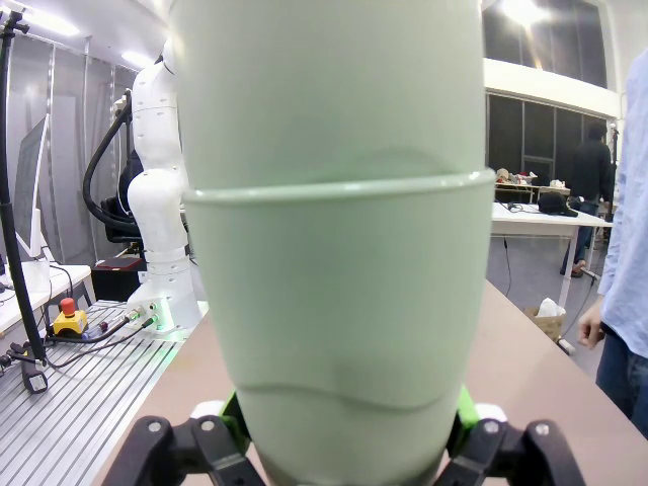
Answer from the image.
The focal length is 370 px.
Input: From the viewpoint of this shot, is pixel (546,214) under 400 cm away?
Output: Yes.
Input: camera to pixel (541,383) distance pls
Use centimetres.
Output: Approx. 41.1 cm.
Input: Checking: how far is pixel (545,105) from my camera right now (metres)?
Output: Approx. 5.485 m.
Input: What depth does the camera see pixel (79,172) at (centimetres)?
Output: Approx. 323.9 cm.
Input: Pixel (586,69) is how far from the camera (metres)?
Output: Approx. 4.611 m.
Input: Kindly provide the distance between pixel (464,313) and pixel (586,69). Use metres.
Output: Approx. 7.285 m.
